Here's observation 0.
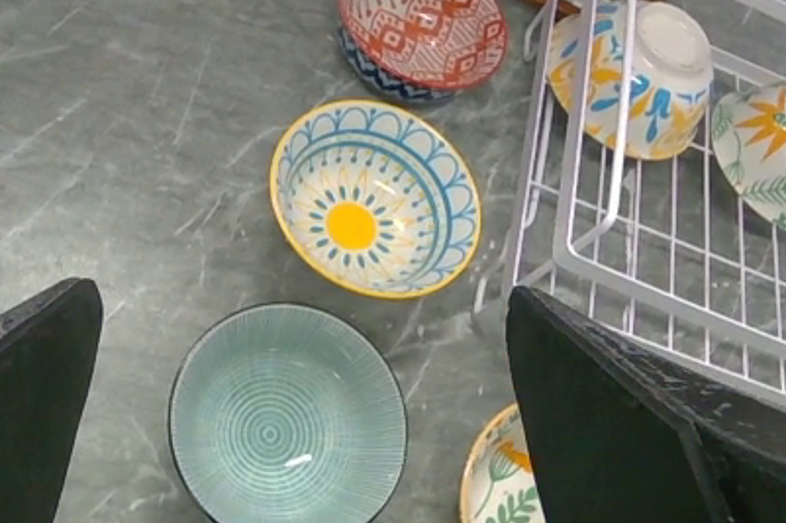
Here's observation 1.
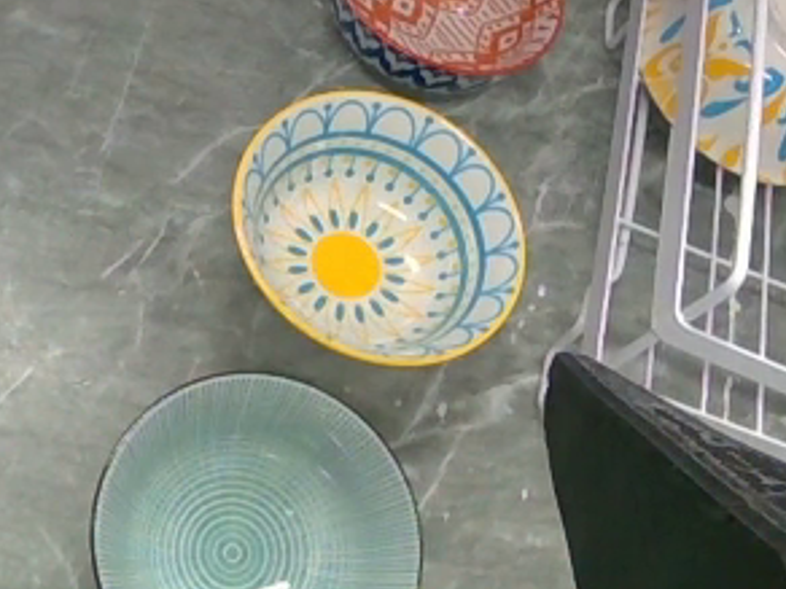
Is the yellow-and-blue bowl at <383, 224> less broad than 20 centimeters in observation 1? Yes
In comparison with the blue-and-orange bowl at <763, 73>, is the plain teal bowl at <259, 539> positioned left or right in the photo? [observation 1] Left
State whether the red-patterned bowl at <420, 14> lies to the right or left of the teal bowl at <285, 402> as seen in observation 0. Right
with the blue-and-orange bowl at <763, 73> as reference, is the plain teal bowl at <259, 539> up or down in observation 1 Down
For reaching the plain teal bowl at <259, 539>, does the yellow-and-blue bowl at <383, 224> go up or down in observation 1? Down
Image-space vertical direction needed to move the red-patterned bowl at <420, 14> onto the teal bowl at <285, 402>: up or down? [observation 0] Down
